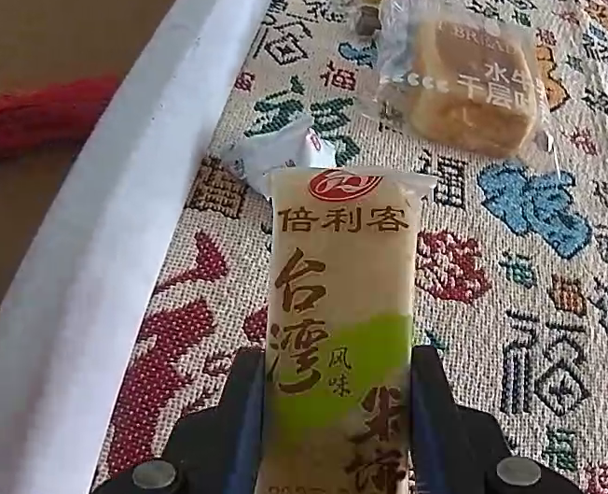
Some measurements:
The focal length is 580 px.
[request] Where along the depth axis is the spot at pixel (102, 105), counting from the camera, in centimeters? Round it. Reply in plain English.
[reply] Looking through the camera, the spot at pixel (102, 105) is about 26 cm away.
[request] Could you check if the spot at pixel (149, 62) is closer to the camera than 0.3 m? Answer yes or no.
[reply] Yes.
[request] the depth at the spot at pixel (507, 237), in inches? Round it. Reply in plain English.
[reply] From where the picture was taken, the spot at pixel (507, 237) is about 12 in away.
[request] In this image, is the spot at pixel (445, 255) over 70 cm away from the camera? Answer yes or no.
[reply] No.
